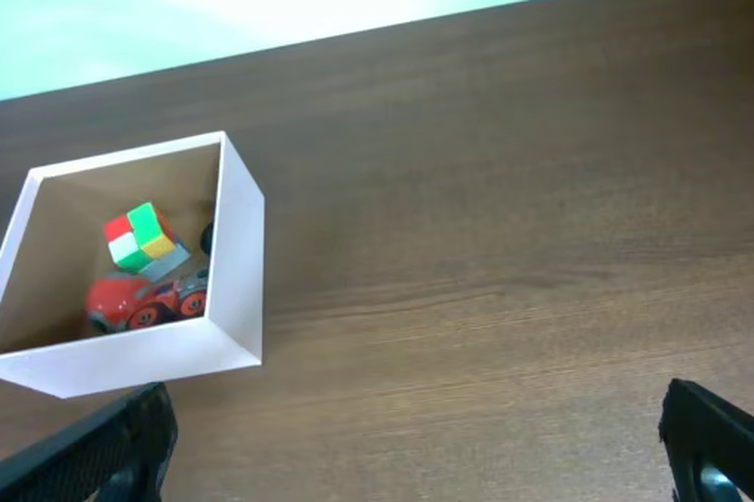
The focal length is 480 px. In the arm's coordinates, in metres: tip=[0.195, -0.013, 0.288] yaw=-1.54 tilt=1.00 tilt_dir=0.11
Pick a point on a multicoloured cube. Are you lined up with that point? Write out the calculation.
Multicoloured cube: at (148, 251)
Going straight down, the gripper lands: below the picture
Gap right in the picture: about -0.276 m
Gap up in the picture: about 0.204 m
Picture right, in the arm's axes = (cos(yaw), sin(yaw)) = (cos(-1.54), sin(-1.54)) = (0.031, -1.000)
Picture up, in the arm's axes = (-sin(yaw), cos(yaw)) = (1.000, 0.031)
Move = gap right * picture right + gap up * picture up = -0.276 * (0.031, -1.000) + 0.204 * (1.000, 0.031) = (0.195, 0.282) m
Goal = tip + move = (0.195, -0.013) + (0.195, 0.282) = (0.390, 0.269) m
Length of the move = sqrt(0.195^2 + 0.282^2) = 0.343 m
Lined up (within 0.02 m)? 0.343 >= 0.02, so no
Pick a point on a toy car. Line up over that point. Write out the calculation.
Toy car: at (132, 304)
Going straight down, the gripper lands: below the picture
Gap right in the picture: about -0.271 m
Gap up in the picture: about 0.146 m
Picture right, in the arm's axes = (cos(yaw), sin(yaw)) = (cos(-1.54), sin(-1.54)) = (0.031, -1.000)
Picture up, in the arm's axes = (-sin(yaw), cos(yaw)) = (1.000, 0.031)
Move = gap right * picture right + gap up * picture up = -0.271 * (0.031, -1.000) + 0.146 * (1.000, 0.031) = (0.138, 0.276) m
Goal = tip + move = (0.195, -0.013) + (0.138, 0.276) = (0.333, 0.263) m
Length of the move = sqrt(0.138^2 + 0.276^2) = 0.309 m
Lined up to begin with (within 0.02 m)? 0.309 >= 0.02, so no
